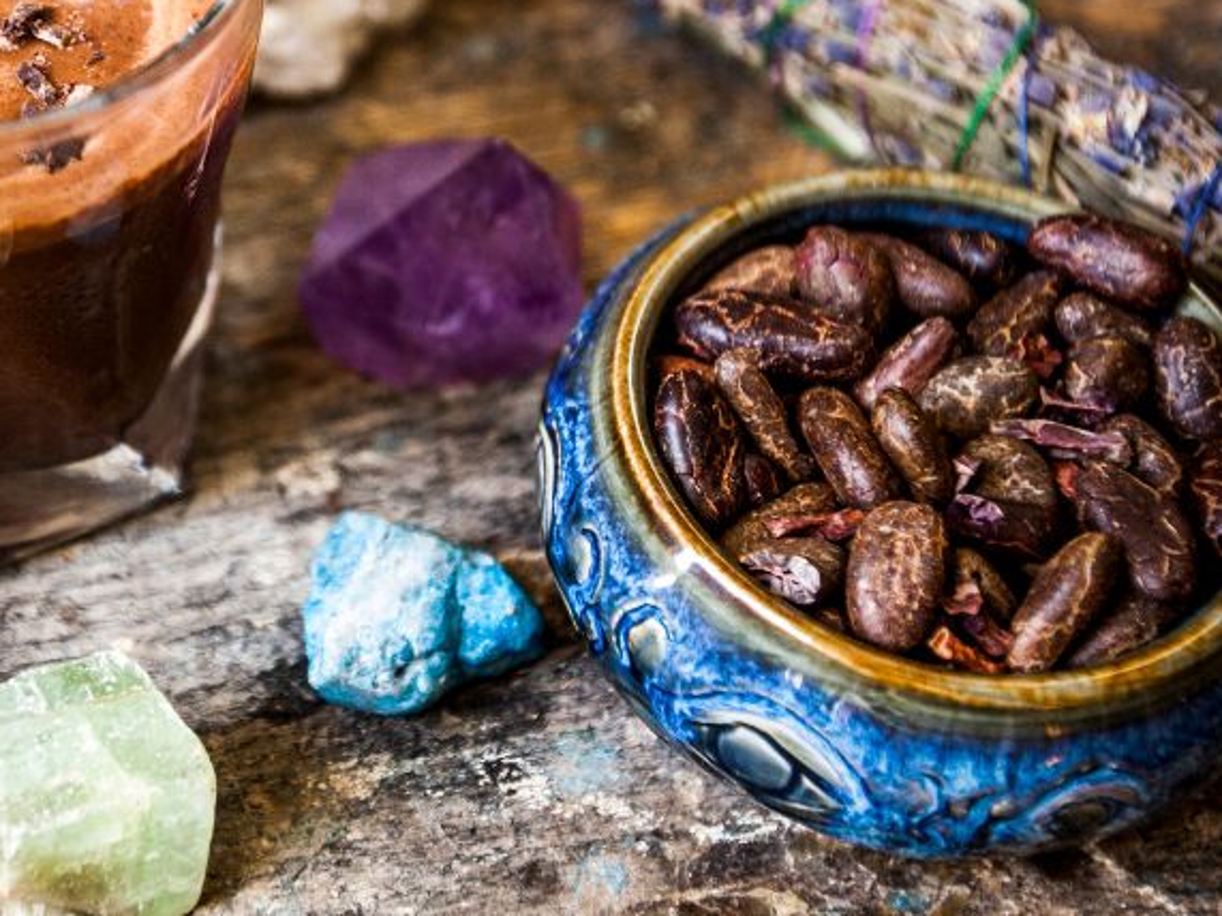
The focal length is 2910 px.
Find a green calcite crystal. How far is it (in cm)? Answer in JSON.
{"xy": [84, 805], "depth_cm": 34.9}
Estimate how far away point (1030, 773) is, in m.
0.334
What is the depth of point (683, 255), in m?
0.376
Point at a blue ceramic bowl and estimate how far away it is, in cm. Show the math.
Location: (842, 685)
Endpoints: (546, 416), (1220, 762)
Apparent size = √((1220 - 546)² + (762 - 416)²) = 758 px
Real size ≈ 8.9 cm
Depth = focal length × real size / apparent size = 2910 × 8.9 / 758 = 34.2 cm
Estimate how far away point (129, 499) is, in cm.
39.8
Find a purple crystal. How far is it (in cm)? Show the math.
Location: (444, 266)
Endpoints: (298, 294), (578, 238)
Apparent size = √((578 - 298)² + (294 - 238)²) = 286 px
Real size ≈ 4.1 cm
Depth = focal length × real size / apparent size = 2910 × 4.1 / 286 = 41.7 cm
